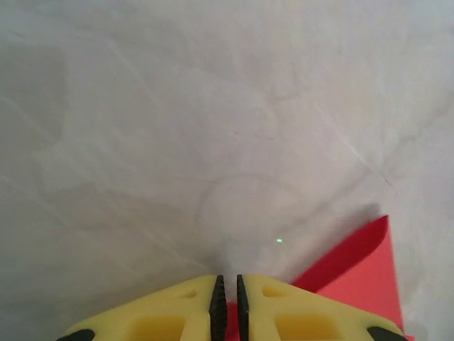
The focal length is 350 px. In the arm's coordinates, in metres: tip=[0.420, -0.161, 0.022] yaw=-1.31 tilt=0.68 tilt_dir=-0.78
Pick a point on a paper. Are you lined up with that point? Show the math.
Paper: at (361, 269)
Going straight down, the gripper lands at: (222, 287)
Error right in the image ~ 0.048 m
Error up in the image ~ -0.005 m, ignoring height (the point only appears above the landing spot because of the viewpoint)
Image right, in the arm's axes = (cos(yaw), sin(yaw)) = (cos(-1.31), sin(-1.31)) = (0.258, -0.966)
Image up, in the arm's axes = (-sin(yaw), cos(yaw)) = (0.966, 0.258)
Move = error right * image right + error up * image up = 0.048 * (0.258, -0.966) + (-0.005) * (0.966, 0.258) = (0.008, -0.048) m
Target = tip + move = (0.420, -0.161) + (0.008, -0.048) = (0.428, -0.209) m
Length of the move = sqrt(0.008**2 + (-0.048)**2) = 0.049 m
Lined up (within 0.02 m)? 0.049 >= 0.02, so no
